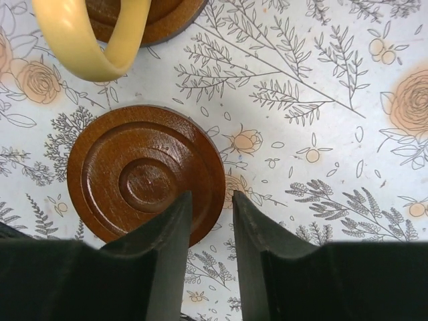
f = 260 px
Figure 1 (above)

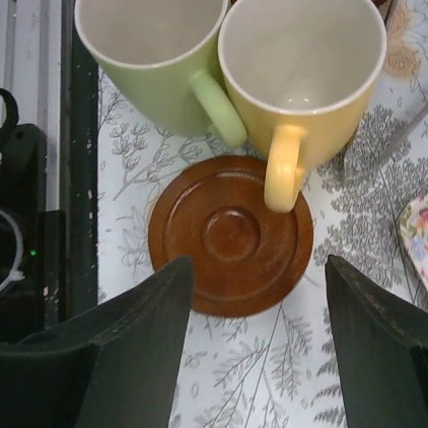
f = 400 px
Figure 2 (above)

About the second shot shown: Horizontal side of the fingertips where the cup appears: right
